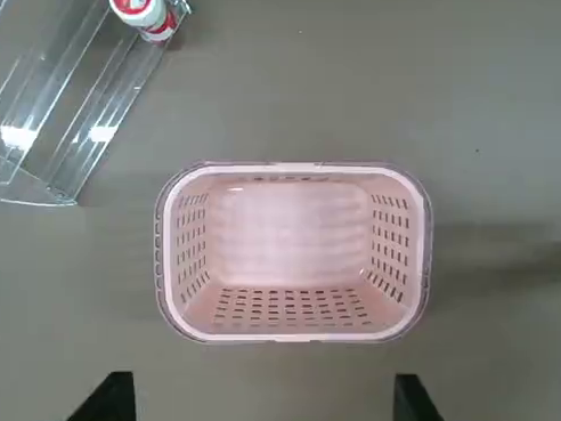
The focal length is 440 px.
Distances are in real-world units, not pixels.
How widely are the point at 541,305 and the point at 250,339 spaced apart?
1.566ft

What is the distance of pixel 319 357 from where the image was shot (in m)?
0.669

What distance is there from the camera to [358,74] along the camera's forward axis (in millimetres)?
636

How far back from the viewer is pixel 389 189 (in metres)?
0.525

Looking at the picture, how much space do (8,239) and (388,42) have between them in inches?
24.13

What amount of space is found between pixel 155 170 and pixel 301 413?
43.2cm

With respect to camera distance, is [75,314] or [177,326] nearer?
[177,326]

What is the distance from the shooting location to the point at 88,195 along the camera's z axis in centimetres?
64.2

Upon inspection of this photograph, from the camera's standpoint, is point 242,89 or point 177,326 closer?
point 177,326

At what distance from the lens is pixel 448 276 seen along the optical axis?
663mm

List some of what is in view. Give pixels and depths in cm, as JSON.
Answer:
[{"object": "basket", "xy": [294, 169], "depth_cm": 47.8}]

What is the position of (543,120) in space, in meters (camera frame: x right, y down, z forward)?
(0.388, -0.133, 0.647)

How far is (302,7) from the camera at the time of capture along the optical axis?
2.056ft

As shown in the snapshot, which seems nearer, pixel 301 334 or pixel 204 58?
pixel 301 334

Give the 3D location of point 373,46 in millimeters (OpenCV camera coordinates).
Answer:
(131, -231, 633)

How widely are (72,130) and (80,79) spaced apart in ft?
0.232

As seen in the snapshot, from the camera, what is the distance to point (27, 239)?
2.116 feet

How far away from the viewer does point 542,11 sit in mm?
634
